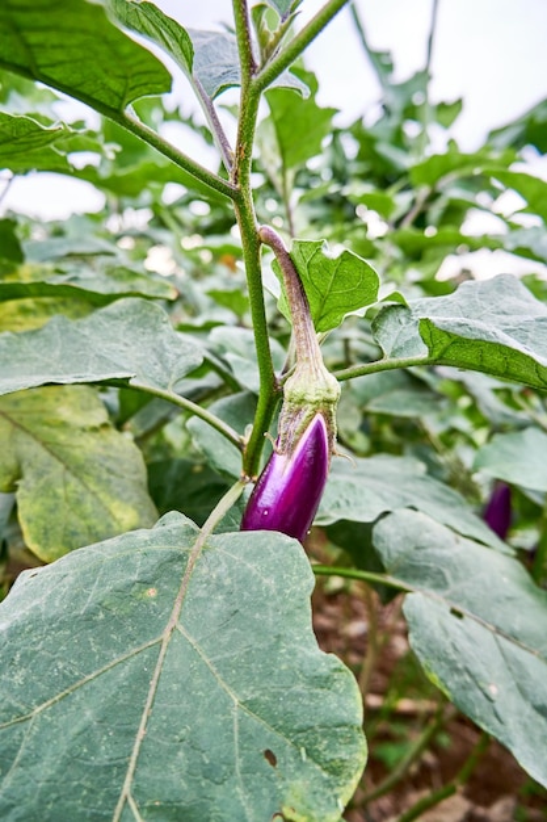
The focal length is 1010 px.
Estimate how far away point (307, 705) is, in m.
0.41
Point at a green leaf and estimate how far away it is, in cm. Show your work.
Position in the image: (394, 494)
Opposite edges: (328, 481), (508, 549)
Span in the image = sqrt((508 - 328)^2 + (549 - 481)^2) = 192 px
Physical span ≈ 12.5 cm
Depth = focal length * physical span / span in the image = 1010 * 12.5 / 192 = 65.8 cm
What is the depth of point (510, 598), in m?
0.63
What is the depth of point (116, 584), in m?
0.45
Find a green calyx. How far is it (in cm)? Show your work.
Position in the image: (307, 403)
Opposite edges: (289, 452), (318, 346)
Span in the image = sqrt((318 - 289)^2 + (452 - 346)^2) = 110 px
Physical span ≈ 5.1 cm
Depth = focal length * physical span / span in the image = 1010 * 5.1 / 110 = 46.8 cm
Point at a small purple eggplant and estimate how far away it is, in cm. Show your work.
Position in the image: (291, 485)
Opposite edges: (266, 529), (325, 424)
Span in the image = sqrt((325 - 266)^2 + (529 - 424)^2) = 120 px
Physical span ≈ 5.7 cm
Depth = focal length * physical span / span in the image = 1010 * 5.7 / 120 = 48.0 cm
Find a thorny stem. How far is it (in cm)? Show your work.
Position in the image: (294, 300)
Opposite edges: (269, 226), (314, 364)
Span in the image = sqrt((314 - 269)^2 + (364 - 226)^2) = 145 px
Physical span ≈ 6.9 cm
Depth = focal length * physical span / span in the image = 1010 * 6.9 / 145 = 48.1 cm
